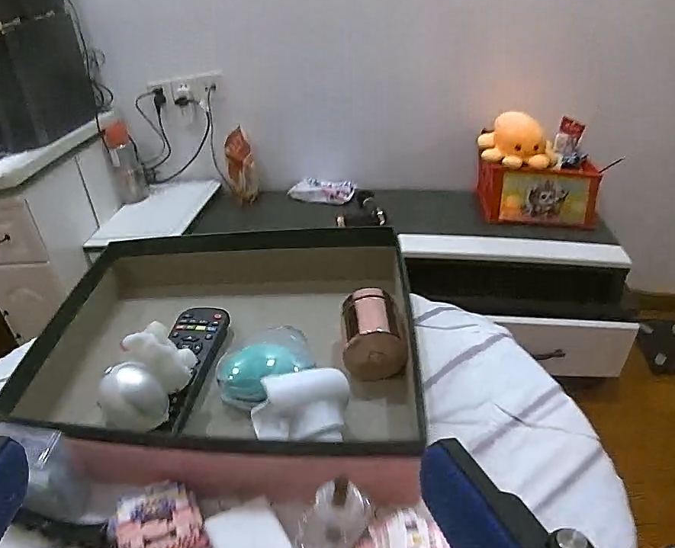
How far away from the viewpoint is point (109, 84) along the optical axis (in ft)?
4.234

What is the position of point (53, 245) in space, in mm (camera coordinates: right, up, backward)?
(-726, 85, -1056)

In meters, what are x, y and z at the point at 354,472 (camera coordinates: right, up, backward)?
(0.012, -0.104, -0.235)

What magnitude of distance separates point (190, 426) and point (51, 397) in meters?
0.120

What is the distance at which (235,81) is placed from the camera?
1280 mm

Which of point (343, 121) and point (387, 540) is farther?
point (343, 121)

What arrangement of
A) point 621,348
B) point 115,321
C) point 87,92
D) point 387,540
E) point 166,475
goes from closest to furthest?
point 387,540
point 166,475
point 115,321
point 621,348
point 87,92

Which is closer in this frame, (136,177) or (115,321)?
(115,321)

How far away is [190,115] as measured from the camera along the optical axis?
52.46 inches

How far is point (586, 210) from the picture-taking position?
1142 mm

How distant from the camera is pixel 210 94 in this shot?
1.300 meters

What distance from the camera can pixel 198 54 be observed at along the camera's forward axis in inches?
48.62

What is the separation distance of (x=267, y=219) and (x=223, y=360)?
98.1cm

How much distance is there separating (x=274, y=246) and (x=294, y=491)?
23.7 centimetres

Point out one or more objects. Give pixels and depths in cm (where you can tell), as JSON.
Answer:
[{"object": "pink brick model", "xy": [159, 531], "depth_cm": 21.3}, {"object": "black remote control", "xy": [200, 331], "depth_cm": 36.8}, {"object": "silver ball", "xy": [133, 394], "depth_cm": 25.7}, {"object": "shallow box", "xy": [245, 459], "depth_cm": 23.2}, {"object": "white block", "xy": [257, 546], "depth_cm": 21.1}, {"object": "clear cover", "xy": [258, 369]}]

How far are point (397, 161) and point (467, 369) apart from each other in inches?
43.59

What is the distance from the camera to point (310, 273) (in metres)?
0.437

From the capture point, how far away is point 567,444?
0.275 metres
